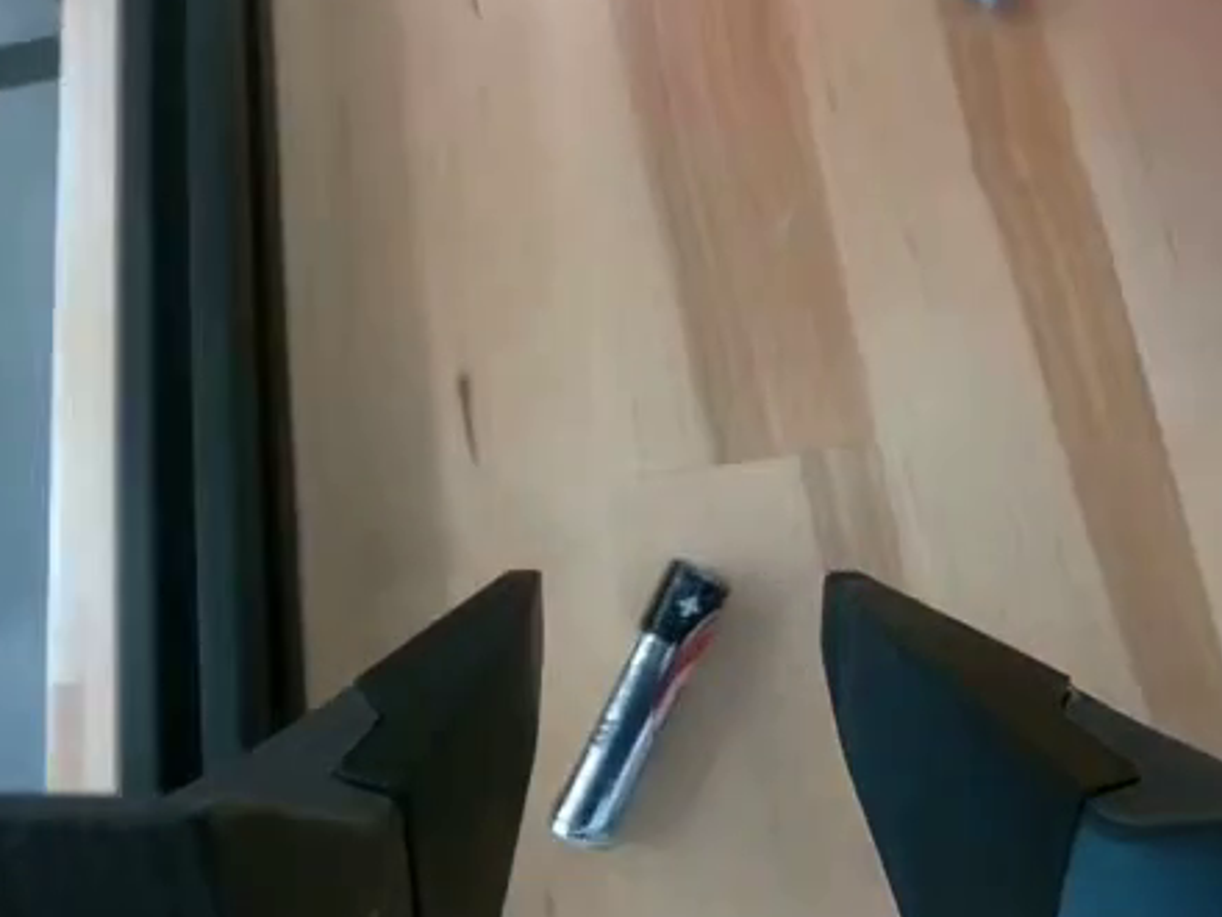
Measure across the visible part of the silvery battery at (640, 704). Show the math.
Real span ~ 4.3 cm
Opposite edges: (576, 844), (702, 571)
Span in the image = sqrt((702 - 576)**2 + (844 - 571)**2) = 301 px
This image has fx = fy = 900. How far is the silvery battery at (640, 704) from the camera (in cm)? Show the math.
Distance = focal length * real span / span in the image = 900 * 4.3 / 301 = 12.9 cm
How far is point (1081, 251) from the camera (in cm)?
14.7
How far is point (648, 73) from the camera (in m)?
0.162
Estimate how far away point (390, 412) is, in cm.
15.2
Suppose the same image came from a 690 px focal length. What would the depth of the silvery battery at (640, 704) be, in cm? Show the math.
Distance = focal length * real span / span in the image = 690 * 4.3 / 301 = 9.9 cm
